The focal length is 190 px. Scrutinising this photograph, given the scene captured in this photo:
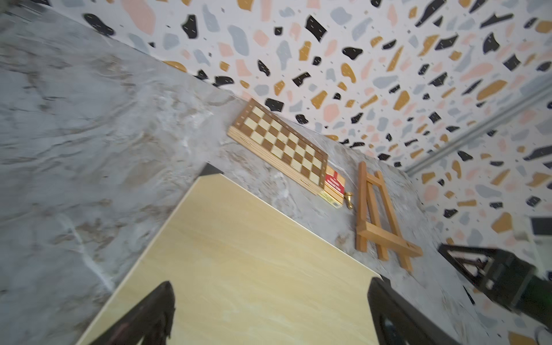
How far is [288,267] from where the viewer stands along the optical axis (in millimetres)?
329

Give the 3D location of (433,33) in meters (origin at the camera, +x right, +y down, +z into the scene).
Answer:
(0.364, -0.310, 0.438)

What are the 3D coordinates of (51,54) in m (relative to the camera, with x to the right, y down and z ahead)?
(-0.350, -0.186, 0.306)

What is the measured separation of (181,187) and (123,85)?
0.212 meters

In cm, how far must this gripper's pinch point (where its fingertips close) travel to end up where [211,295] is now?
19.9

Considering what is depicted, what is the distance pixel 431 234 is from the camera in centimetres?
66.3

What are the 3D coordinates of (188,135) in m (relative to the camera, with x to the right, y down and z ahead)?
(-0.156, -0.076, 0.358)

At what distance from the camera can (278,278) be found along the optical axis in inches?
12.22

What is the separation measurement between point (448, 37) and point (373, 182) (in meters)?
0.360

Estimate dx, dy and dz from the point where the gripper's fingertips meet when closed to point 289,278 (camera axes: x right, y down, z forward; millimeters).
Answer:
(27, 103, 224)

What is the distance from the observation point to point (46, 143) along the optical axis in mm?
246

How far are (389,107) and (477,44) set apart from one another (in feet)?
0.684

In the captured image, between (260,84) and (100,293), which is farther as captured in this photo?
(260,84)

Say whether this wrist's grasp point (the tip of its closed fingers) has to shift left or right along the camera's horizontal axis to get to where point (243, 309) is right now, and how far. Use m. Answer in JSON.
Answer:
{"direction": "left", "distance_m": 0.040}

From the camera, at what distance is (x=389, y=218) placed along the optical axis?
21.27 inches

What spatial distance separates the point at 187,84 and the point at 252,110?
149mm

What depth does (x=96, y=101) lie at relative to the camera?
0.305m

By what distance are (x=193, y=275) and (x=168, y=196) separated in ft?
0.371

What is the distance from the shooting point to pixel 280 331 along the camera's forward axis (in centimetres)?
27.4

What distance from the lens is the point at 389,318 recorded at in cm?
7.8

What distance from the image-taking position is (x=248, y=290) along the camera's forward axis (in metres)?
0.279

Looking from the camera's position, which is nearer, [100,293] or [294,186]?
[100,293]

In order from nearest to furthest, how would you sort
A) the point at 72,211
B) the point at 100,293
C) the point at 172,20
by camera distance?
the point at 100,293 → the point at 72,211 → the point at 172,20

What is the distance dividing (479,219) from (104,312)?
3.120 feet

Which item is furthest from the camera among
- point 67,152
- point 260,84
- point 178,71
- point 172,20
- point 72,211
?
point 260,84

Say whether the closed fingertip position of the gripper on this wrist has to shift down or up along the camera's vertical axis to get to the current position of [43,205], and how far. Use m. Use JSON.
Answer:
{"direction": "up", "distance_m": 0.024}

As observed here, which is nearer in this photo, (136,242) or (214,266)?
(136,242)
